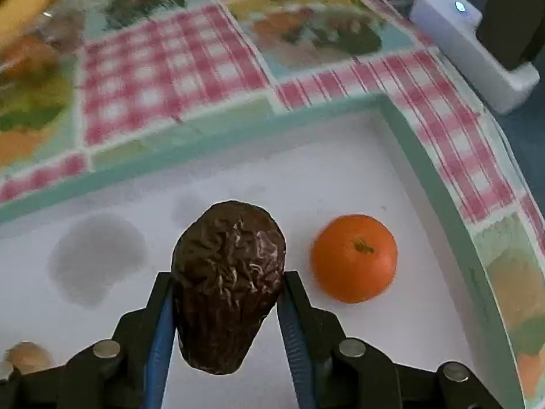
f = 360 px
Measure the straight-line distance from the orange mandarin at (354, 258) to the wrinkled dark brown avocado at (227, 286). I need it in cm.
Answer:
approx. 6.3 cm
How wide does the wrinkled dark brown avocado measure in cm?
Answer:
approx. 3.4 cm
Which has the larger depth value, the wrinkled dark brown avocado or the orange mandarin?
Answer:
the orange mandarin
